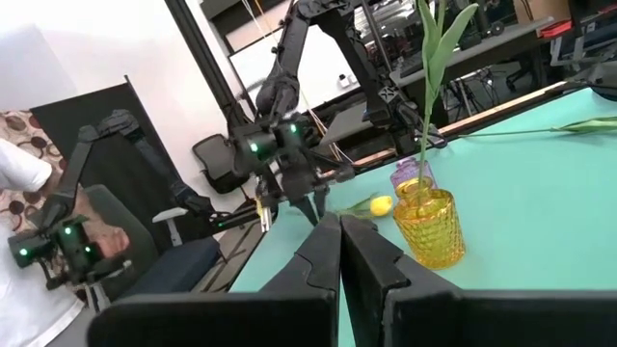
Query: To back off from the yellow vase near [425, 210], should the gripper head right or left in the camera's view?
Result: left
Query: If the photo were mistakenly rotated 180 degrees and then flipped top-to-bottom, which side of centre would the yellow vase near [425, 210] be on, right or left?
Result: left
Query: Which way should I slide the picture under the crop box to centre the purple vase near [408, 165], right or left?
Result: left
